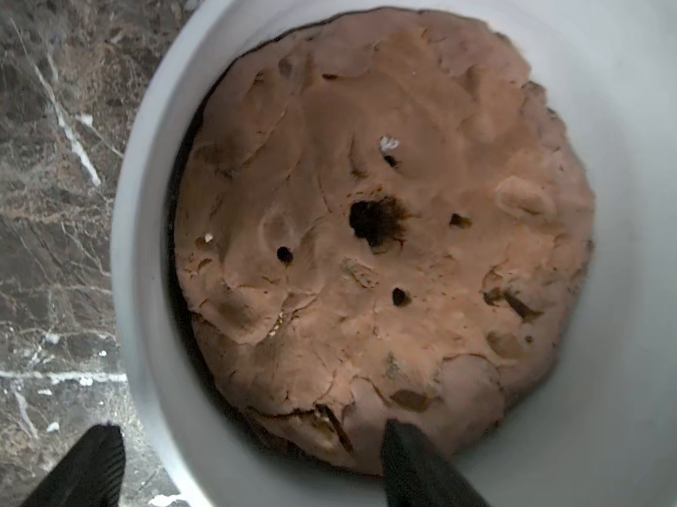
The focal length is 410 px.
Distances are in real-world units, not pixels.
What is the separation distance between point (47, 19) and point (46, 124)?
66mm

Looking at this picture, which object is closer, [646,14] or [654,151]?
[646,14]

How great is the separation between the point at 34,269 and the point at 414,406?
24.3 cm

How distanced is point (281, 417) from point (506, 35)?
173mm

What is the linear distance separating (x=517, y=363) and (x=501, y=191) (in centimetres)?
6.6

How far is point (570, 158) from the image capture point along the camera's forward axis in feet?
0.642

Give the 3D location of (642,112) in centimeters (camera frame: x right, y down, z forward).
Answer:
(11.4, -5.2, 18.2)

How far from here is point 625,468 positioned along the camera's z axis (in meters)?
0.174

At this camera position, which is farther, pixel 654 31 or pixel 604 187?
pixel 604 187

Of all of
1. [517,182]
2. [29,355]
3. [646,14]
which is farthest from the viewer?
[29,355]

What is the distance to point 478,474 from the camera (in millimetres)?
184

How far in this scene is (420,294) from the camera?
179 millimetres

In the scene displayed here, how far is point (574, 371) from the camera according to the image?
197 millimetres

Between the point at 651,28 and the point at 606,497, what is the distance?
150 mm

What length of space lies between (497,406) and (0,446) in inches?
11.87

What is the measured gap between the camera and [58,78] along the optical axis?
0.756 ft

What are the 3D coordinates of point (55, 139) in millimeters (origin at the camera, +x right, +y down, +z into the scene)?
(-188, -70, 234)

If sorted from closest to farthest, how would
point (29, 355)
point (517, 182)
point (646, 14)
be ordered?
point (646, 14)
point (517, 182)
point (29, 355)

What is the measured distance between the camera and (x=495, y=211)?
0.184m

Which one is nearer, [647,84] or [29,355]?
[647,84]

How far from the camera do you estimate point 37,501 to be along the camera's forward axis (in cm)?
6.5

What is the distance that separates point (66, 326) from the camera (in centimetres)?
25.0

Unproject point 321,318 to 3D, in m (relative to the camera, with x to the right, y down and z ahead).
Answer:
(-0.008, 0.024, 0.168)
